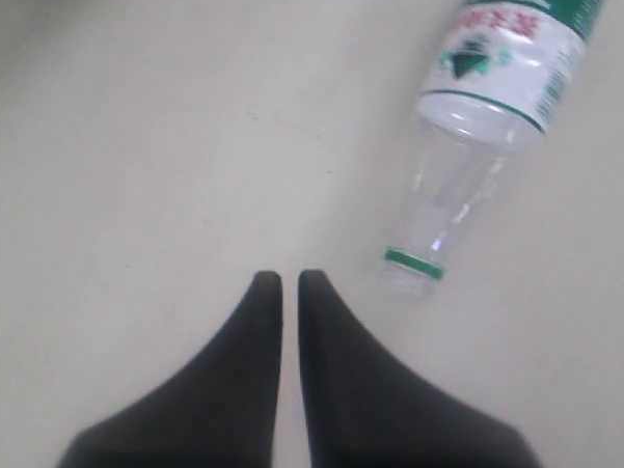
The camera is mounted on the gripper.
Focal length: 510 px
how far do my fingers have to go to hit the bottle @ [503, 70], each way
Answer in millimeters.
Right 107mm, then up 48mm, then forward 170mm.

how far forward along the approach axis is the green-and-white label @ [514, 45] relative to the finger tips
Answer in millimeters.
About 175mm.

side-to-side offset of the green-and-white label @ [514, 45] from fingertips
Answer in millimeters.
Right 112mm.

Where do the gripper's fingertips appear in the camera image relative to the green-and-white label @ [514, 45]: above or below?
Below.

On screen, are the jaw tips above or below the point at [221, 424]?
Above.

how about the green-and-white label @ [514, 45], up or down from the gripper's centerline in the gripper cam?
Up.

